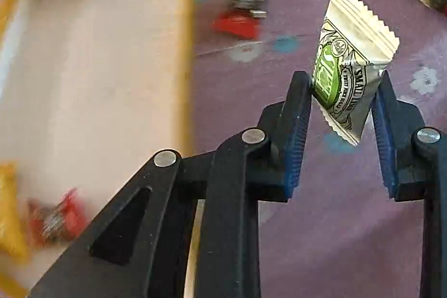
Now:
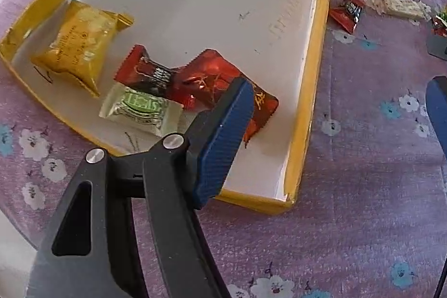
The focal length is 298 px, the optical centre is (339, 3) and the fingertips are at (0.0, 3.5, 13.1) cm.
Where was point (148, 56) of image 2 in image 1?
[39, 205]
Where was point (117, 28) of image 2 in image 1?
[8, 182]
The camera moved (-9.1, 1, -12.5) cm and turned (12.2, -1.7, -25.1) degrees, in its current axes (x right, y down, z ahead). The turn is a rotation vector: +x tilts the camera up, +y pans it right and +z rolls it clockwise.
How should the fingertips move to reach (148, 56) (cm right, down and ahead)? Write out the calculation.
Match in image 1: (39, 205)
Lens distortion: too large to triangulate
Estimated depth ≈ 19.5 cm
Right of the camera ≈ -14.9 cm
Down from the camera ≈ 4.2 cm
Offset = (right, down, depth) - fingertips = (-14.9, 4.2, 19.5) - (0.0, 3.5, 13.1) = (-14.9, 0.7, 6.4) cm
Is that point where the fingertips would close? no
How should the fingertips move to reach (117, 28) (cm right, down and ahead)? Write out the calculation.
Match in image 1: (8, 182)
Lens distortion: too large to triangulate
Estimated depth ≈ 18.8 cm
Right of the camera ≈ -17.7 cm
Down from the camera ≈ 2.0 cm
Offset = (right, down, depth) - fingertips = (-17.7, 2.0, 18.8) - (0.0, 3.5, 13.1) = (-17.7, -1.5, 5.7) cm
Is that point where the fingertips would close? no
